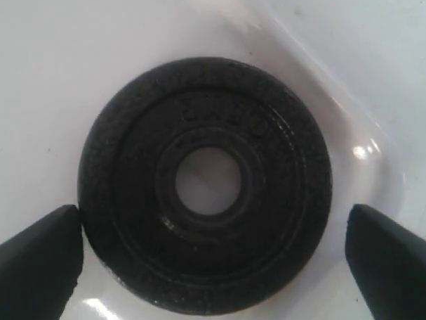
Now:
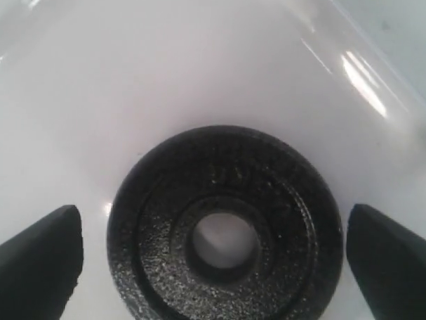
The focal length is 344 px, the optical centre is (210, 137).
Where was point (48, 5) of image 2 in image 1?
out of view
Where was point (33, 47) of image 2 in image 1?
out of view
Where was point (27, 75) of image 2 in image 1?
out of view
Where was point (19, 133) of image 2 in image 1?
out of view
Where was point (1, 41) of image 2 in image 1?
out of view
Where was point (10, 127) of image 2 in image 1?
out of view
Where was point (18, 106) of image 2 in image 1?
out of view
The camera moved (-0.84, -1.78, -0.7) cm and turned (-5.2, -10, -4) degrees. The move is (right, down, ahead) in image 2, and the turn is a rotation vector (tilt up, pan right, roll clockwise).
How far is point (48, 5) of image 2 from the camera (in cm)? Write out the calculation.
Match in image 1: out of view, so can't triangulate
Depth by eye ≈ 16.4 cm
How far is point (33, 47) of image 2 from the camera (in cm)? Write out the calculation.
Match in image 1: out of view, so can't triangulate
Depth by eye ≈ 16.5 cm
